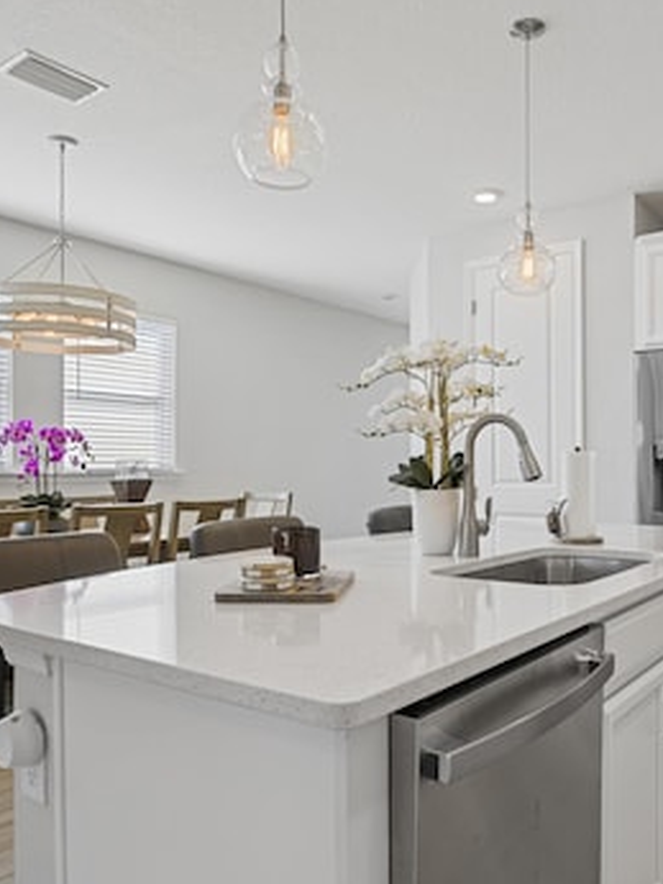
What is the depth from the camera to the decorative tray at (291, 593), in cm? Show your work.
Edges: (217, 590), (349, 589)
Actual size across the view ≈ 24.6 cm
Apparent size = sqrt((349 - 217)^2 + (590 - 589)^2) = 132 px
Focal length ≈ 770 px
Depth = focal length * actual size / apparent size = 770 * 24.6 / 132 = 143.5 cm
